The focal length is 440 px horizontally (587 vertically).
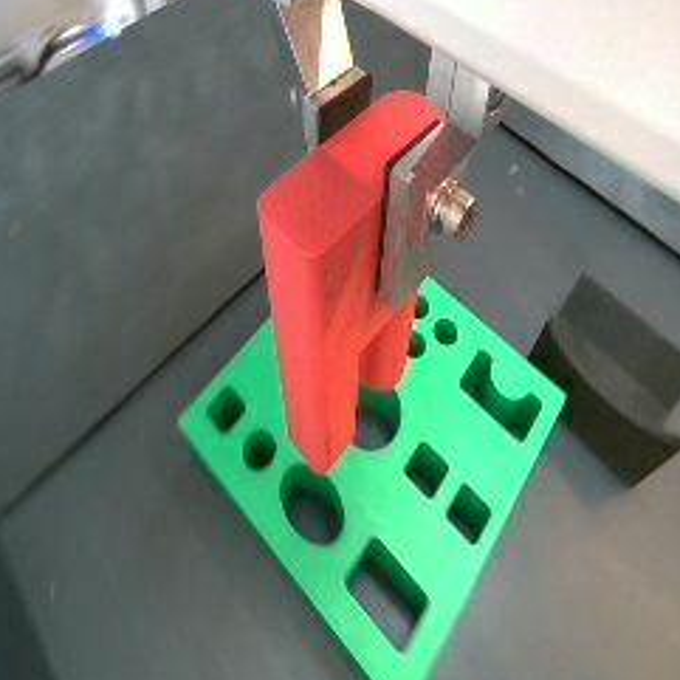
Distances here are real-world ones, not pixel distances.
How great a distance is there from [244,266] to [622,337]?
0.378 metres

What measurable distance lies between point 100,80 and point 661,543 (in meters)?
0.560

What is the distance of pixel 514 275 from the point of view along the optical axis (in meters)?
0.487

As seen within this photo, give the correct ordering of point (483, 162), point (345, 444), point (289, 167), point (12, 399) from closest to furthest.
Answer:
point (345, 444), point (12, 399), point (289, 167), point (483, 162)

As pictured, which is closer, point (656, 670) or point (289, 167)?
point (656, 670)

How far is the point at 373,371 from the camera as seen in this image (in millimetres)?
211

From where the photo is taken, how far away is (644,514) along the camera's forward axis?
0.377 metres

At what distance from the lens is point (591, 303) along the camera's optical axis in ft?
1.435

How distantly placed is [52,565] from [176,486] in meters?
0.105

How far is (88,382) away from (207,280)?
128mm

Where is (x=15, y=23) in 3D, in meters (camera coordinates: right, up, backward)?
(-0.537, 0.392, -0.721)

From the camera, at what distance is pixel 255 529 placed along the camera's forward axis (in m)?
0.333

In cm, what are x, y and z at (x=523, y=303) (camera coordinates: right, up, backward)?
(19.6, 2.9, -47.1)

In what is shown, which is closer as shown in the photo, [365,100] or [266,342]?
[365,100]

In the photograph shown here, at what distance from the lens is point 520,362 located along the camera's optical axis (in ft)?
1.254

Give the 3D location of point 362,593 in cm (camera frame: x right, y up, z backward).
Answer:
(1.8, -15.1, -34.9)

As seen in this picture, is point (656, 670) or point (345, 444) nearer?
point (345, 444)

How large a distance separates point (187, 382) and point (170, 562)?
12.7 cm

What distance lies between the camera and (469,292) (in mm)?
477

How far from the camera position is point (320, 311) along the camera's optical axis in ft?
0.431

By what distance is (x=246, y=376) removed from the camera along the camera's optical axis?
37.5 cm

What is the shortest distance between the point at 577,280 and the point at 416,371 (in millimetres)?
234

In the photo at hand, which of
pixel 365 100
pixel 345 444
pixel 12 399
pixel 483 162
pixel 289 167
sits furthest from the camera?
pixel 483 162
